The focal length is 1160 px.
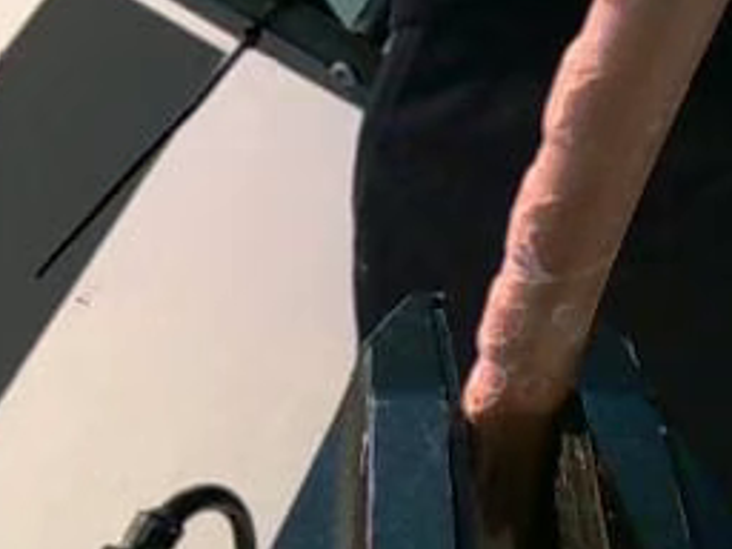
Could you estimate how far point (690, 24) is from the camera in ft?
0.224

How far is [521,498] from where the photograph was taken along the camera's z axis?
0.089m

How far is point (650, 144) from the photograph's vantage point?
0.073 metres

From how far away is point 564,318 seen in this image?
8.1 cm

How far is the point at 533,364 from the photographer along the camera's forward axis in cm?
8.3

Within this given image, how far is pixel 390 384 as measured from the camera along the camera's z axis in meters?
0.081

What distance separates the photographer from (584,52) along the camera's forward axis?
0.072 metres

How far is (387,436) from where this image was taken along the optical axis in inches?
3.05
